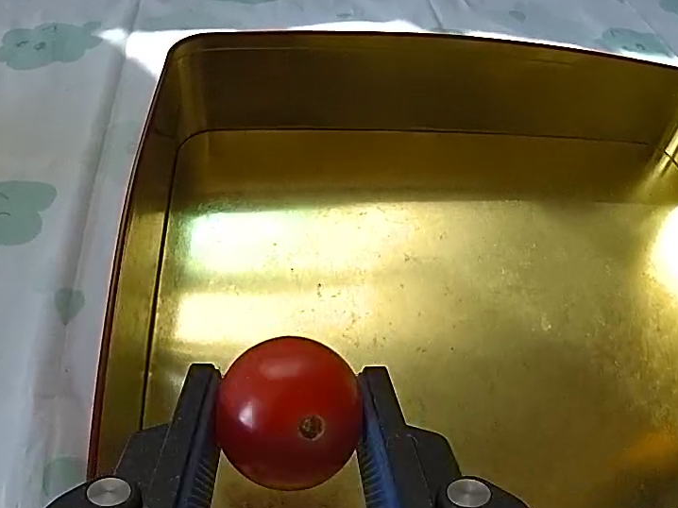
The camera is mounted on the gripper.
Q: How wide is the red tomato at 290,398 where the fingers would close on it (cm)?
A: 2.7
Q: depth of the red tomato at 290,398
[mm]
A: 99
